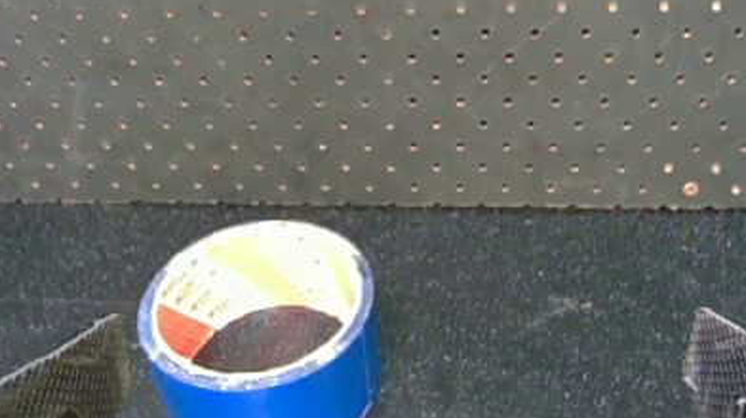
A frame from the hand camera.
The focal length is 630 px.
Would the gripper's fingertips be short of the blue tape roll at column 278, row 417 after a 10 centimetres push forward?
No.
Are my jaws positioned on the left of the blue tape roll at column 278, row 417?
No.
